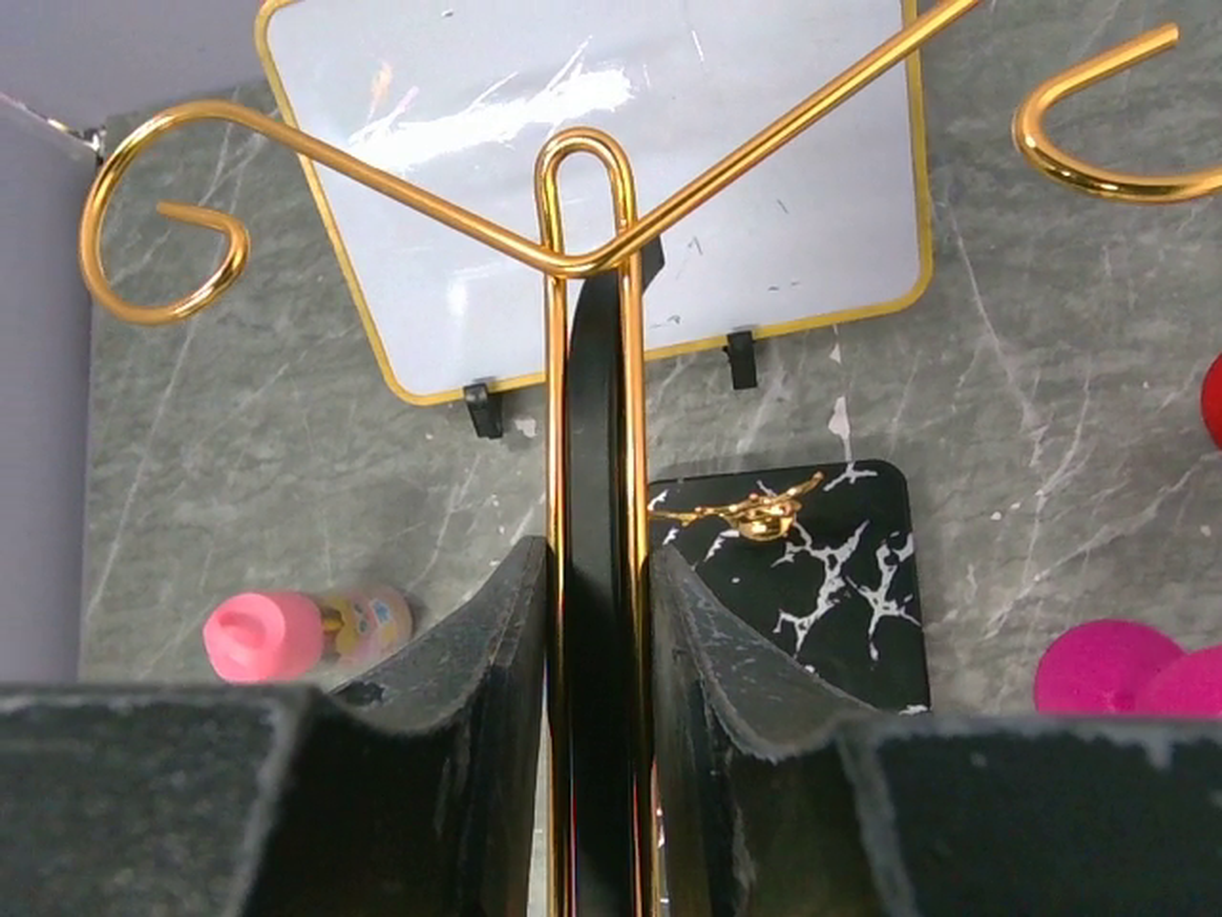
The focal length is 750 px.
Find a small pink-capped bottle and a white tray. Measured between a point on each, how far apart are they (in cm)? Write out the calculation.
Small pink-capped bottle: at (260, 635), depth: about 32.5 cm
White tray: at (447, 94), depth: about 35.6 cm
Offset in the image plane: about 26.3 cm
Depth offset = 35.6 - 32.5 = 3.1 cm
Straight-line distance = sqrt(offset in the image plane^2 + depth offset^2) = sqrt(26.3^2 + 3.1^2) = 26.5 cm
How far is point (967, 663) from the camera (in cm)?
37.3
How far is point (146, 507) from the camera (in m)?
0.500
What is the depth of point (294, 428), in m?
0.480
